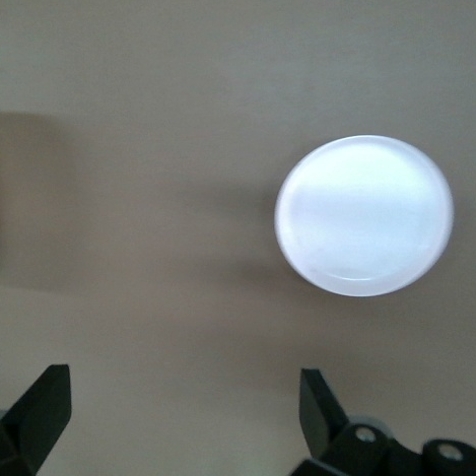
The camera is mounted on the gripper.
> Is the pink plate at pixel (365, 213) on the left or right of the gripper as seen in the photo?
Right
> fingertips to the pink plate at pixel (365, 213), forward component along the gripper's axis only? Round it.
11 in
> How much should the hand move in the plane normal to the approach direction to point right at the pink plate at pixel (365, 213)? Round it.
7 in right, 2 in up
